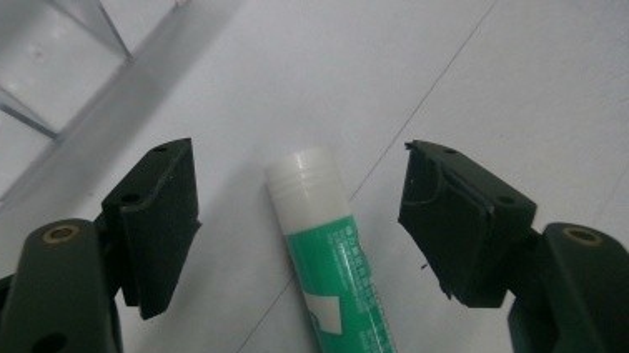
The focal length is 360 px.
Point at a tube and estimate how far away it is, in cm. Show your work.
Location: (308, 197)
Edge pixels: (304, 292), (370, 270)
Size in the image = sqrt((370 - 304)^2 + (292 - 270)^2) = 70 px
True size ≈ 2.3 cm
Depth = focal length * true size / size in the image = 360 * 2.3 / 70 = 11.8 cm
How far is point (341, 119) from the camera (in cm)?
14.9
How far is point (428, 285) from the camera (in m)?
0.14
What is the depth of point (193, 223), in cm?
10.8
